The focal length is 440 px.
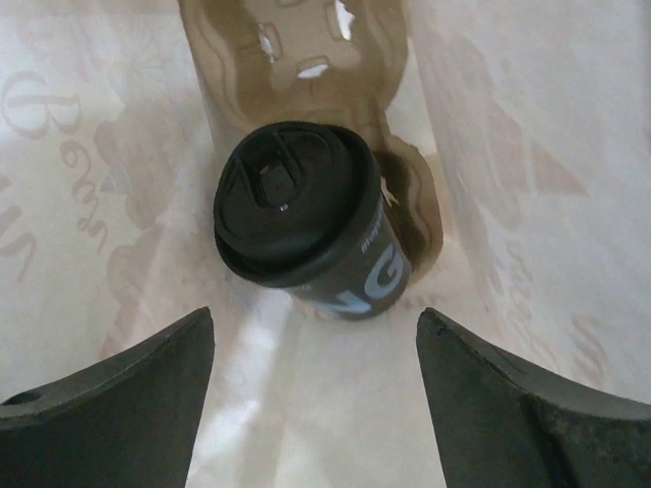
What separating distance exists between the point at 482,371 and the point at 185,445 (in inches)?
2.56

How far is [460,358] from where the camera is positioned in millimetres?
90

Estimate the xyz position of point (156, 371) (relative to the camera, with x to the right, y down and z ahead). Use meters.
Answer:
(-0.034, 0.025, 0.086)

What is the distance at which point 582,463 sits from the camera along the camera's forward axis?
0.05 metres

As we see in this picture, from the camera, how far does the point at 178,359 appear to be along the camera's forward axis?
90mm

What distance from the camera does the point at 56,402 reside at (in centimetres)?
6.2

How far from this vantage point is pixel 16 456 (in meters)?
0.05

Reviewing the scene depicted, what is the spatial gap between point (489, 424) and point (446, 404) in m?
0.02

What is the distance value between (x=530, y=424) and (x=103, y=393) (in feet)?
0.21

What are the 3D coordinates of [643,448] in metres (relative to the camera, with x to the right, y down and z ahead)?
(0.030, 0.019, 0.041)

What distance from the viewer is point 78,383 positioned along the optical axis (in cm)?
7.4

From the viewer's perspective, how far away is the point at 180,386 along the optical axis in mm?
92

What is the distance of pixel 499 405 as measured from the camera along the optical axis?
0.07 metres

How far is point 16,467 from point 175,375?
41 millimetres
